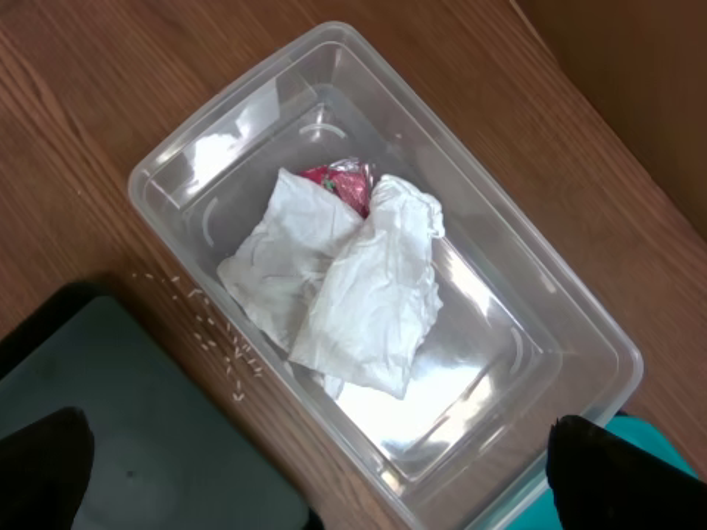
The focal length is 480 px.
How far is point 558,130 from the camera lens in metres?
0.449

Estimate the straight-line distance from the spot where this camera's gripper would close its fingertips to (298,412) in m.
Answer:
0.307

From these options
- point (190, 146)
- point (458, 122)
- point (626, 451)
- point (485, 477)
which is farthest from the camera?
point (458, 122)

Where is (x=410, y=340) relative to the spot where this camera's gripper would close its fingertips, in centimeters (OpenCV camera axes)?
(4.8, 2.2, 26.0)

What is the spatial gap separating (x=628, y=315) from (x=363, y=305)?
25.6 centimetres

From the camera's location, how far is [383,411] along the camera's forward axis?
0.394 m

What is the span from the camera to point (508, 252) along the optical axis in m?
0.367

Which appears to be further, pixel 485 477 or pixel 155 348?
pixel 485 477

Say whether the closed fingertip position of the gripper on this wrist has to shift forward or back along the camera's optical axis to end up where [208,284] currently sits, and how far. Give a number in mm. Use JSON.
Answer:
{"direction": "forward", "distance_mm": 195}

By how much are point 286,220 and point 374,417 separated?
0.176 meters

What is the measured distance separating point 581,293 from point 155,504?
348 mm

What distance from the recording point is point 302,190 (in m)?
0.378

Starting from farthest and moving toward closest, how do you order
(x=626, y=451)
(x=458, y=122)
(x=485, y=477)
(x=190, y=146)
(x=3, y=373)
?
(x=458, y=122)
(x=485, y=477)
(x=3, y=373)
(x=190, y=146)
(x=626, y=451)

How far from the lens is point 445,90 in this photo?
43.7 centimetres

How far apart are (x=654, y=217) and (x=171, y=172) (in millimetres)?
421

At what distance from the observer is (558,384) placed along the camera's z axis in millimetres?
413

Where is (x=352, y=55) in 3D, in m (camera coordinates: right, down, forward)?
(-0.001, -0.143, 0.327)

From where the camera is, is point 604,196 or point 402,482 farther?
point 604,196

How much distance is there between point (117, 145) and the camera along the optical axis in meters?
0.388

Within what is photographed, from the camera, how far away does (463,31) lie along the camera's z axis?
0.447m

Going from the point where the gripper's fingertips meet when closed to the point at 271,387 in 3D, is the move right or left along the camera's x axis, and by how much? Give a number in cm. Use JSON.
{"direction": "left", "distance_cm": 6.0}

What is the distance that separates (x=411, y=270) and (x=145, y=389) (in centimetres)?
22.9

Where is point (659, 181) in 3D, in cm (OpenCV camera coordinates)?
(28.1, -7.7, 45.6)

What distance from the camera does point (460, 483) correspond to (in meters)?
0.399

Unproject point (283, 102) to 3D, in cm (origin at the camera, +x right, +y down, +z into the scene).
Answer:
(-5.3, -12.3, 35.8)

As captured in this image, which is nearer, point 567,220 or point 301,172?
point 301,172

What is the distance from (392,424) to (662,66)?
0.354m
